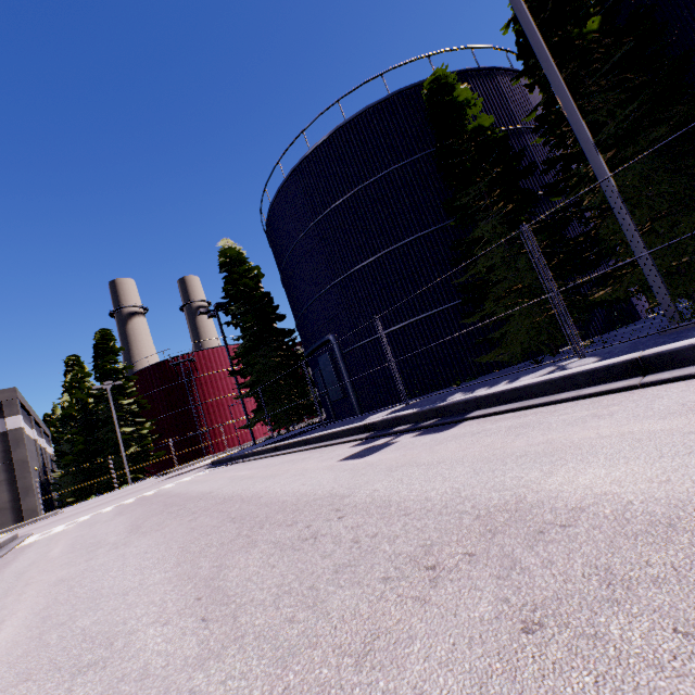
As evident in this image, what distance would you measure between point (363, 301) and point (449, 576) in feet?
45.6

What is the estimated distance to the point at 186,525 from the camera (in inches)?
185

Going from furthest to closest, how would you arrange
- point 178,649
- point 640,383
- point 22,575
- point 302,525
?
point 22,575 → point 640,383 → point 302,525 → point 178,649

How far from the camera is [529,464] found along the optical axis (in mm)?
2520

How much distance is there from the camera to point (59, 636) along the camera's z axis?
2.34 meters

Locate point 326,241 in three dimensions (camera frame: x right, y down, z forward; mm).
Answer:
(-979, -4894, 16062)

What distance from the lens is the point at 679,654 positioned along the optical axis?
0.86 meters

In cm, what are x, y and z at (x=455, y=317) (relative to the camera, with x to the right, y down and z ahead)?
(416, -115, 1338)

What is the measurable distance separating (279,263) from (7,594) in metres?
17.9

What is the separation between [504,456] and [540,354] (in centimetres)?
1142

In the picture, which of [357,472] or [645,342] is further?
[645,342]

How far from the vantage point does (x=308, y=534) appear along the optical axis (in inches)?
104

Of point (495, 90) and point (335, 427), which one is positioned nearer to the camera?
point (335, 427)

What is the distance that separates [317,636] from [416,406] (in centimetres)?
918

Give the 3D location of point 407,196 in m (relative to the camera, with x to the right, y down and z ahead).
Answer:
(2.46, -6.17, 14.16)

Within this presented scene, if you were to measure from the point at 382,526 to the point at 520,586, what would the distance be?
1.15 meters

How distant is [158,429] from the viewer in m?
39.8

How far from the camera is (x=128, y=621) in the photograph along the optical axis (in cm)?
219

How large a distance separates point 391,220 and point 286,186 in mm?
6539

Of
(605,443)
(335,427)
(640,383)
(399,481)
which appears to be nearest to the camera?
(605,443)

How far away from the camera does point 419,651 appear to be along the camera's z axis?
115 centimetres

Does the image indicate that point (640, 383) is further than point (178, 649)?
Yes

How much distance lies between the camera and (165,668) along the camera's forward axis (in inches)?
61.0
